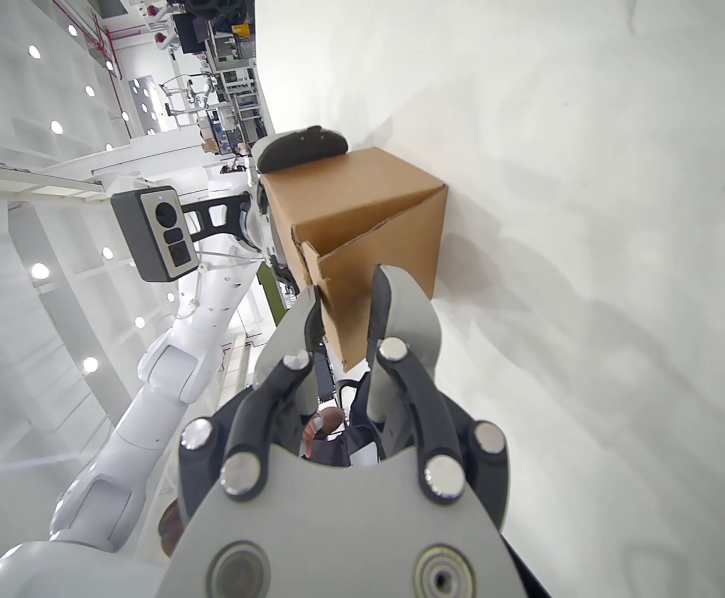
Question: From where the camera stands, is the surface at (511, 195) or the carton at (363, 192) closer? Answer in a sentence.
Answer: The surface at (511, 195) is closer to the camera.

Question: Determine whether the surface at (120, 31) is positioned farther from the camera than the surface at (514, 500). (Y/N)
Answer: Y

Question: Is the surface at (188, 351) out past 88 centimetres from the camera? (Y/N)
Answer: N

